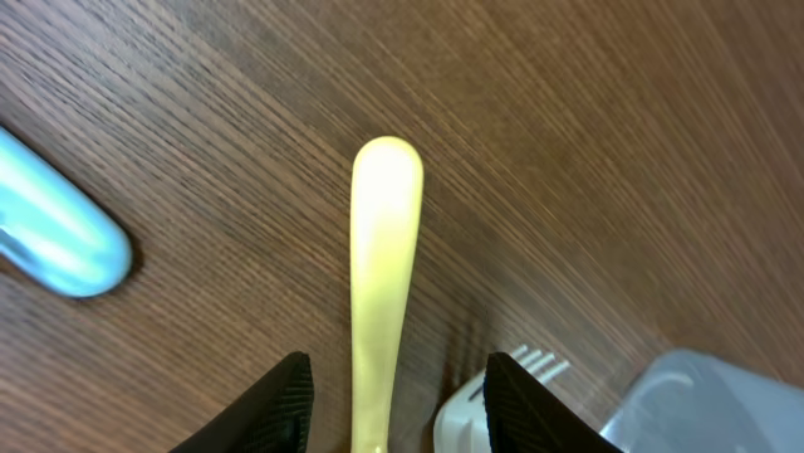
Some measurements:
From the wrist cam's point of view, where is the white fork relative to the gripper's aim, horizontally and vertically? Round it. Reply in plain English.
That's 0.02 m right and 0.06 m down.
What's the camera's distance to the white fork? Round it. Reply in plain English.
It's about 0.15 m away.
